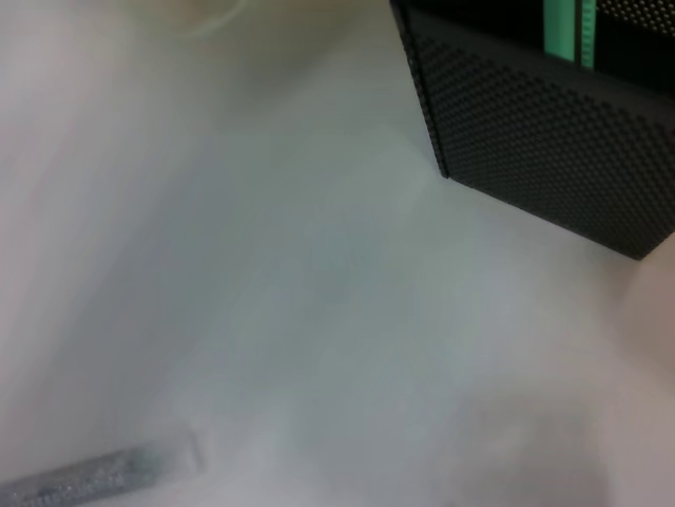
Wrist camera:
Question: The point at (114, 63) vs the point at (246, 490): how much deeper into the scene is the first, in m? Answer in JSON.
Answer: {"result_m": 0.05}

Question: Distance of the point at (114, 63) relative to the point at (246, 490), in m? Answer in JSON.
Answer: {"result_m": 0.18}

Question: In this picture, how far from the camera is the point at (502, 94), in m? Answer in JSON.
Answer: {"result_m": 0.14}

